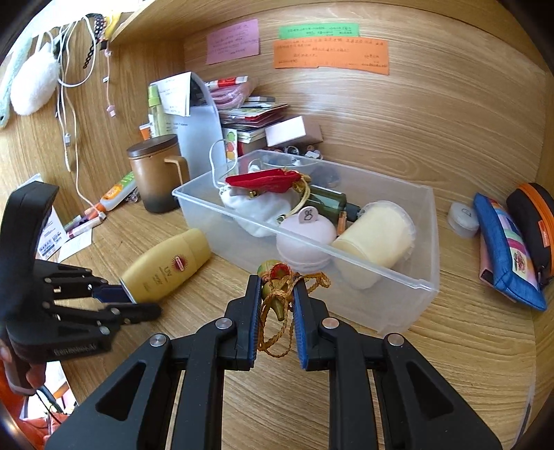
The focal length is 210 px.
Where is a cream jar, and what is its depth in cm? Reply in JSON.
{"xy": [377, 239], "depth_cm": 16.5}
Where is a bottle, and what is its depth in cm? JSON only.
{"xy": [166, 267], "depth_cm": 18.4}
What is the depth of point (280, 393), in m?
0.12
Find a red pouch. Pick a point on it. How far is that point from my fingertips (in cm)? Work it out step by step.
Where the fingertips would meet: pixel (275, 289), depth ≈ 12.9 cm
Red pouch: pixel (263, 182), depth ≈ 23.1 cm
Forward = object depth - fingertip depth = 23.1 - 12.9 = 10.2 cm
Right of the fingertips ≈ -1.2 cm
Down from the fingertips ≈ -8.9 cm
Straight-line distance = sqrt(forward^2 + right^2 + down^2) = sqrt(10.2^2 + (-1.2)^2 + (-8.9)^2) = 13.6 cm
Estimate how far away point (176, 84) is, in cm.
25.1
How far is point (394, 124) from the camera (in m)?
0.27
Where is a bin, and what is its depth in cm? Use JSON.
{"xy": [381, 277], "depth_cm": 11.6}
